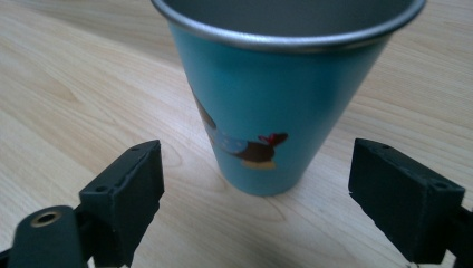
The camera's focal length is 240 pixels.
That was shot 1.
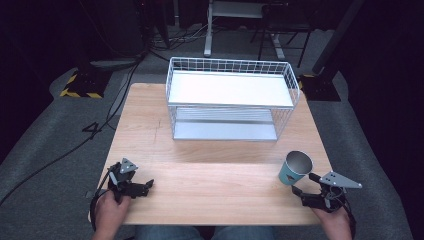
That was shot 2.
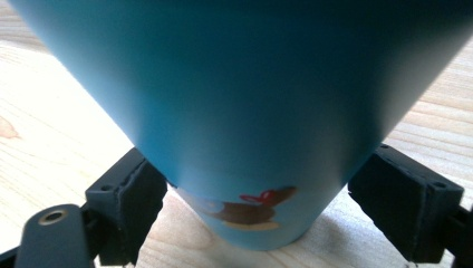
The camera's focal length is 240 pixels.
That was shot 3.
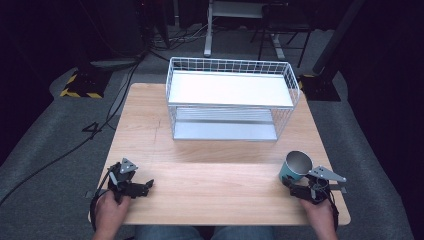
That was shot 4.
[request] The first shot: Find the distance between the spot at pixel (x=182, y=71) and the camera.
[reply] about 23.1 cm
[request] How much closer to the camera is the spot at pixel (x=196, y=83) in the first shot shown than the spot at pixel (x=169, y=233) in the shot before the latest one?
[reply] 3.2 cm
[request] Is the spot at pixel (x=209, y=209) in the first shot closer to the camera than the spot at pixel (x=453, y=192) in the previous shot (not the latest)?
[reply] no
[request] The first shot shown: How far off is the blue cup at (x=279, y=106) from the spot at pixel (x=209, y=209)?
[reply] about 9.6 cm
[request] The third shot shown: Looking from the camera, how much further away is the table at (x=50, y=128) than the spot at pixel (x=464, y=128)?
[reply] about 2.9 cm
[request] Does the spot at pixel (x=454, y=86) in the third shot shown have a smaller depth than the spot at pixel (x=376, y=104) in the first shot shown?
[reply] yes
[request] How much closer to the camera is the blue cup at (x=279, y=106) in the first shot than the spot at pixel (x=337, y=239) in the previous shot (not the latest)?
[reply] 3.2 cm
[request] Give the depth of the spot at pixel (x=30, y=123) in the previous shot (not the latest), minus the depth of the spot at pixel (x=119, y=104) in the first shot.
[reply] -3.2 cm
